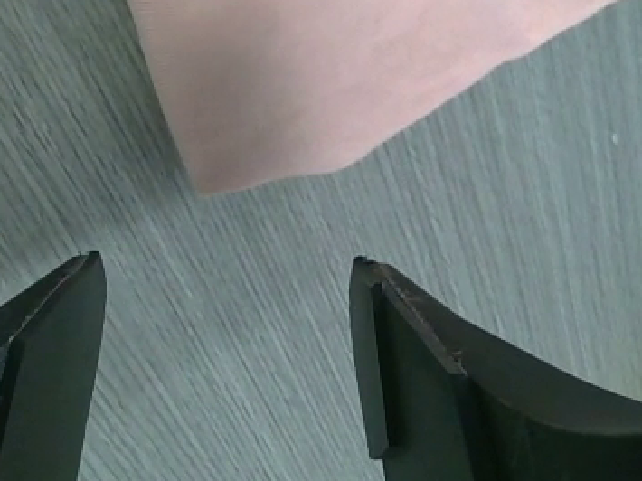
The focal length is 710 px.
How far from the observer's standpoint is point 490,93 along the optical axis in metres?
0.236

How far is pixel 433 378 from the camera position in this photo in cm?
9.9

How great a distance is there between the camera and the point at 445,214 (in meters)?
0.244

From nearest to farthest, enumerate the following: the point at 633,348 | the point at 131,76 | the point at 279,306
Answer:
1. the point at 131,76
2. the point at 279,306
3. the point at 633,348

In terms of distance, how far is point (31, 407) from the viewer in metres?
0.097

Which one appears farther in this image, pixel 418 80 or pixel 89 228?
pixel 418 80

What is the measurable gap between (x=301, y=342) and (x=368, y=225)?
43mm

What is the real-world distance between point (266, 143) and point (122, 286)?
0.055 meters

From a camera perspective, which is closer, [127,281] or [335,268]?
[127,281]

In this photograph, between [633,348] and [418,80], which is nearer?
[418,80]

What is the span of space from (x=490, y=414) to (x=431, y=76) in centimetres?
14.1

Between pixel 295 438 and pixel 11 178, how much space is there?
0.132m

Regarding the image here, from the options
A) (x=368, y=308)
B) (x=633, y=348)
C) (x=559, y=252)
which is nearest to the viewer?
(x=368, y=308)

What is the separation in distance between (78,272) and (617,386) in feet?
0.943

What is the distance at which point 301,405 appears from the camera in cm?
23.8

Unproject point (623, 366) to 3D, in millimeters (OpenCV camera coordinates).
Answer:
(136, 56, 341)

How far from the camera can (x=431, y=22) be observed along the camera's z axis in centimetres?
19.7

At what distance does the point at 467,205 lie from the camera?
24.8cm

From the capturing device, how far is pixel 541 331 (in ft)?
0.974

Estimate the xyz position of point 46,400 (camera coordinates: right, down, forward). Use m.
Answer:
(-0.041, 0.024, 0.104)

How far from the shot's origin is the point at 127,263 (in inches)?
7.26

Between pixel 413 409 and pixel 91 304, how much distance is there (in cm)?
6.4

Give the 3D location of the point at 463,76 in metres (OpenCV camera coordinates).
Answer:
(0.041, -0.047, 0.206)
